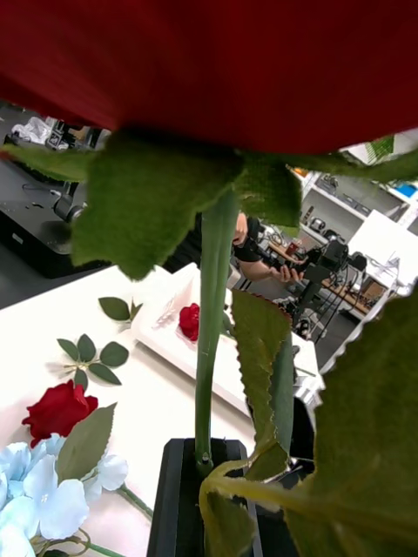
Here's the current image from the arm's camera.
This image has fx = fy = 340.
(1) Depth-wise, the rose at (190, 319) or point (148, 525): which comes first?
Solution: point (148, 525)
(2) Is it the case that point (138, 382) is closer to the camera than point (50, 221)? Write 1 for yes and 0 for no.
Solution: 1
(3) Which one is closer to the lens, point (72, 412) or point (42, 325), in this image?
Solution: point (72, 412)
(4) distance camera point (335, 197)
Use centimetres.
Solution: 507.9
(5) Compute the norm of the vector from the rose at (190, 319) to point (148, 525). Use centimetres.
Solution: 39.8
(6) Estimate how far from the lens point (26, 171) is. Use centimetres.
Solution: 316.4
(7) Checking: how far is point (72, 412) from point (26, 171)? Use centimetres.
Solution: 337.0
